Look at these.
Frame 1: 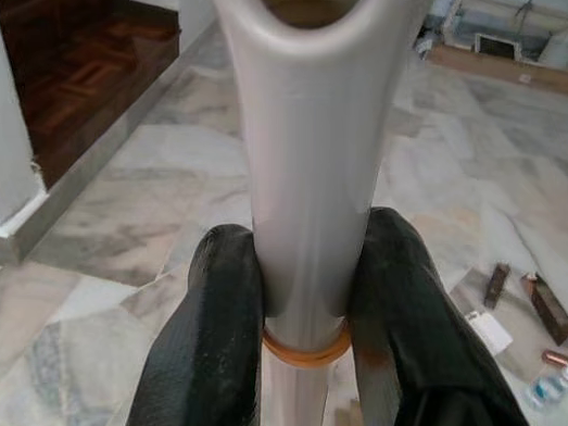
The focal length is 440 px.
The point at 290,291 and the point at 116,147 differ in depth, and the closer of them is the point at 290,291.
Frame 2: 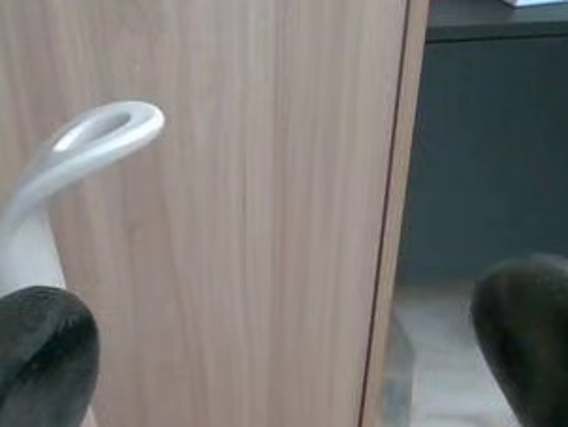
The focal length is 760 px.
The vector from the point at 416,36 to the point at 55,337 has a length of 0.633 m.
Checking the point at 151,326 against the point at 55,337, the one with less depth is the point at 55,337.
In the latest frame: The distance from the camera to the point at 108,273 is 0.775 m.
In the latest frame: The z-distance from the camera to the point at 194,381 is 0.868 m.
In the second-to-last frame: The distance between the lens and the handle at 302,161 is 0.064 m.
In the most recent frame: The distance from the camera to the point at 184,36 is 0.652 m.
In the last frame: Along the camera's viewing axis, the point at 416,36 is 0.680 m out.
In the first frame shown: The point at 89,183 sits 1.204 m from the camera.
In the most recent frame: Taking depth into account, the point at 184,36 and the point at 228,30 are 0.037 m apart.
